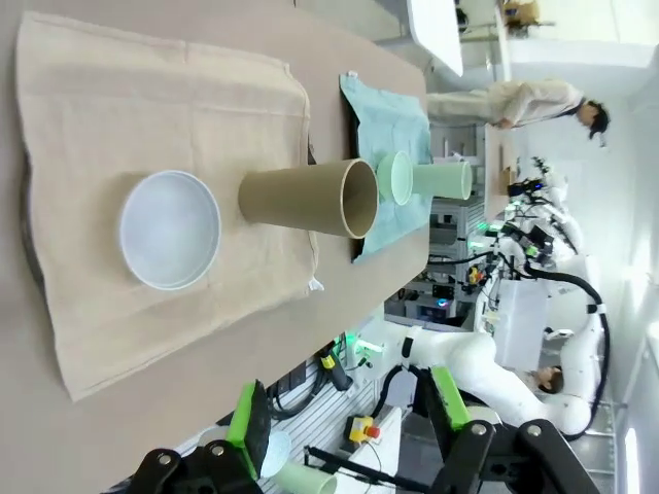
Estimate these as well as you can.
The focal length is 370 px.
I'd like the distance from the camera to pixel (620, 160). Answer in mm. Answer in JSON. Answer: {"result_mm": 2805}
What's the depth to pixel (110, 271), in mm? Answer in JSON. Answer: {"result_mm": 329}
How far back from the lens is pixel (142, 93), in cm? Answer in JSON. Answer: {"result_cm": 32.9}
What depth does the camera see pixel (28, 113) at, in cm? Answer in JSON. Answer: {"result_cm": 23.1}
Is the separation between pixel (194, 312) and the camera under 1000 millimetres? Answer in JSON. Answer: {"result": true}
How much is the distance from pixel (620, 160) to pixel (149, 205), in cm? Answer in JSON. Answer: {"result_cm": 407.9}
